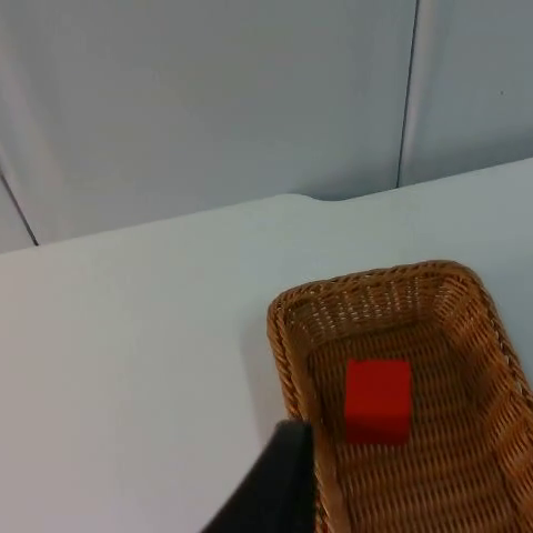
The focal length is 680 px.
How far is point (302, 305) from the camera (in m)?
0.58
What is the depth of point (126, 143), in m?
0.63
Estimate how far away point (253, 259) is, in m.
0.69
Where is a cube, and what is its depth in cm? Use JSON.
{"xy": [375, 401], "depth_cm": 51.0}
